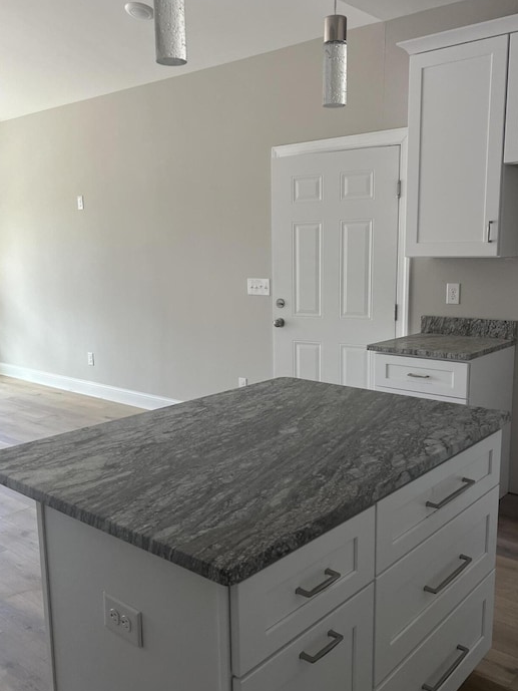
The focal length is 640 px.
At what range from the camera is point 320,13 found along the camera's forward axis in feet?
12.4

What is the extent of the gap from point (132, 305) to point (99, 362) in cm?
80

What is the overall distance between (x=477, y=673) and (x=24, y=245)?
6.04m

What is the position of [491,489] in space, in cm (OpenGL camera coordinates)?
(70, -44, -192)

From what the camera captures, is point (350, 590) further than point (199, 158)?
No

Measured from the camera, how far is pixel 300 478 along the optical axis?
4.54ft

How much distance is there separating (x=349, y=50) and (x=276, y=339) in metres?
1.90

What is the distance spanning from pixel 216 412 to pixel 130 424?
0.27 meters

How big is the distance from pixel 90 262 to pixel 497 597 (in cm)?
460

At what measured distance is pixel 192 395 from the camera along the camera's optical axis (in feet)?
17.2

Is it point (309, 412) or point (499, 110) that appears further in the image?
point (499, 110)

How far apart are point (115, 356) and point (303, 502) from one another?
486 centimetres

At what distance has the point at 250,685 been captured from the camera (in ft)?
3.52

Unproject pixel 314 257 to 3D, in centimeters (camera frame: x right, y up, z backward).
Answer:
(36, 58, -423)

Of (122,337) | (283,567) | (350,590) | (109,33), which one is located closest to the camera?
(283,567)

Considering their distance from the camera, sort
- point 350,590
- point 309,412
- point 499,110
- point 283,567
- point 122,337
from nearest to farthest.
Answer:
point 283,567
point 350,590
point 309,412
point 499,110
point 122,337

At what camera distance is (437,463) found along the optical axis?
154cm

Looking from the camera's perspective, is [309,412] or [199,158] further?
[199,158]

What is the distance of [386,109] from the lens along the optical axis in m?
3.81

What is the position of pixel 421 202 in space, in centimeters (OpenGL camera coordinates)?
(85, 75, -337)

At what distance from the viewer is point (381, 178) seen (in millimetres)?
3860

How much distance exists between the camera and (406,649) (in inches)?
61.4

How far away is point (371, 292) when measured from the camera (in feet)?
13.1
